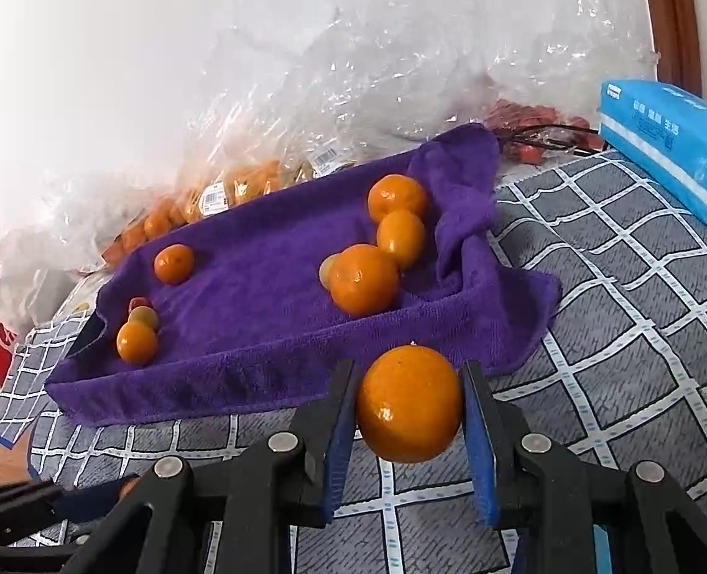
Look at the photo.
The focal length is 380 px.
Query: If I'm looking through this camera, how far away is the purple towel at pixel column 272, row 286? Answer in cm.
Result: 28.0 centimeters
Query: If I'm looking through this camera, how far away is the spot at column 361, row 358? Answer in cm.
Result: 17.0 centimeters
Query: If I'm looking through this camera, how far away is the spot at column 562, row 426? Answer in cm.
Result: 12.7 centimeters
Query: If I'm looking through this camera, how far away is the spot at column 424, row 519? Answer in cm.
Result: 12.2 centimeters
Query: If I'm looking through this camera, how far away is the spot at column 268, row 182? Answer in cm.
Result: 42.1 centimeters
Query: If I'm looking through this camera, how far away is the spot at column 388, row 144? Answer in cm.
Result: 35.8 centimeters
